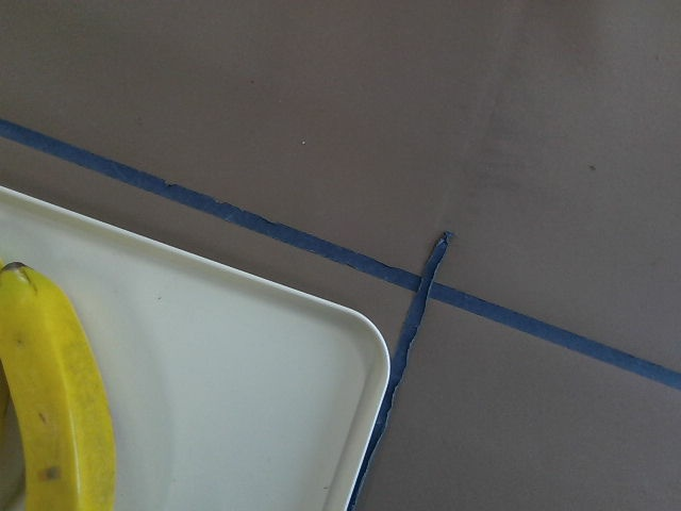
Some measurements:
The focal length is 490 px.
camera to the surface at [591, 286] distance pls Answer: About 31.1cm.
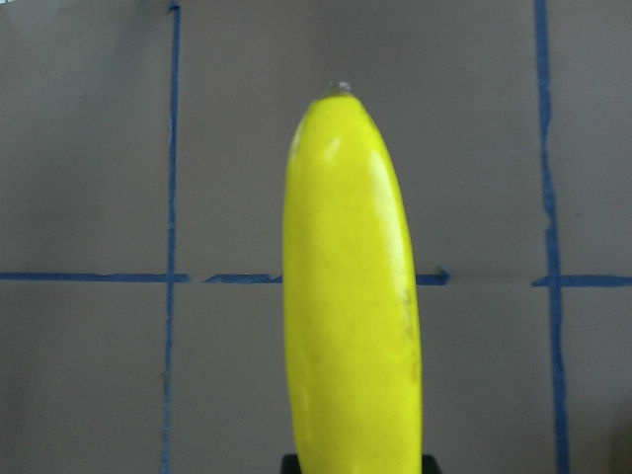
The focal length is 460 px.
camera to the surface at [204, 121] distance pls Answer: About 53.1cm.
